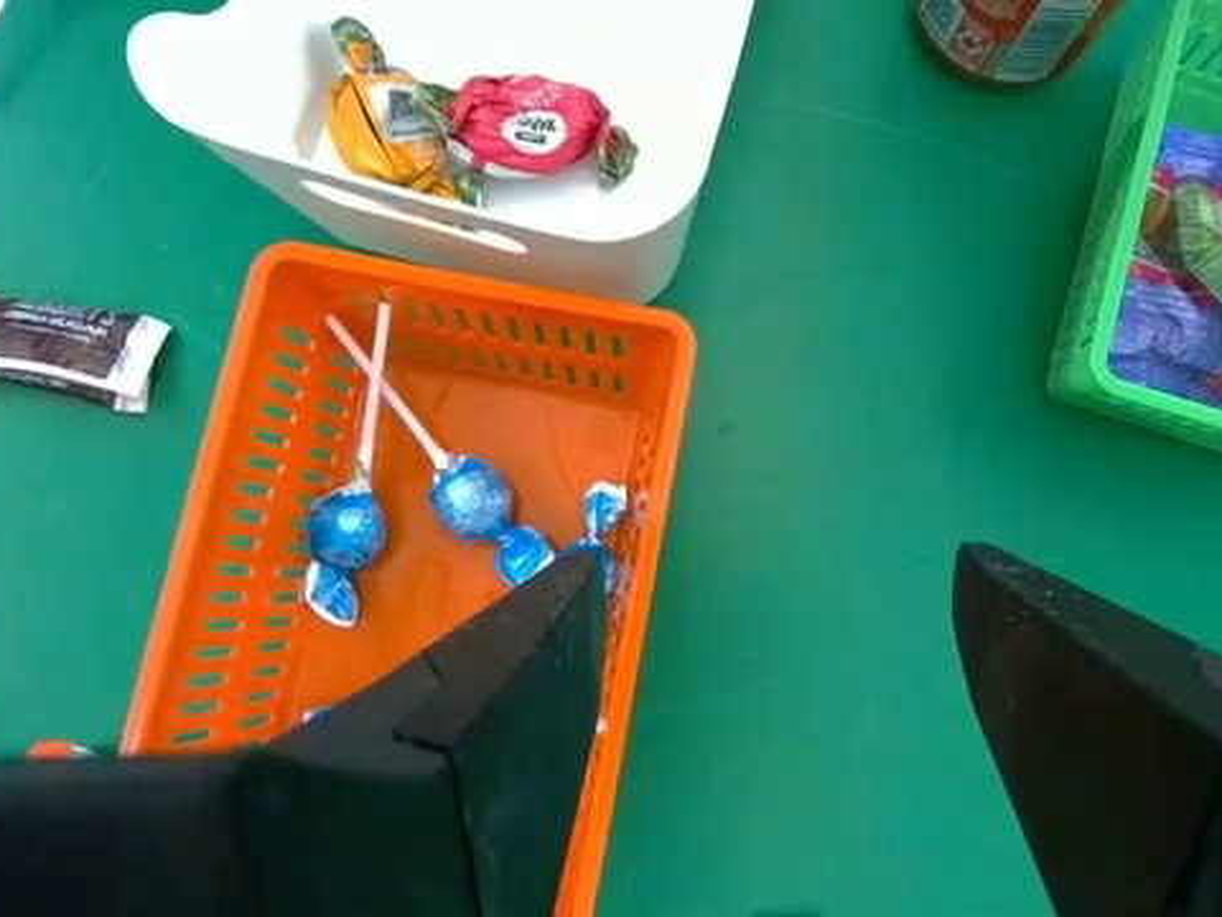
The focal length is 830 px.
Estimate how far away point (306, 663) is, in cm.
24.3
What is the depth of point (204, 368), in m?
0.260
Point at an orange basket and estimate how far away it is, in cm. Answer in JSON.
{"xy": [540, 373], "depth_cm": 24.9}
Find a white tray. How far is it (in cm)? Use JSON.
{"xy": [235, 67], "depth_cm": 21.5}
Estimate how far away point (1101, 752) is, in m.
0.074
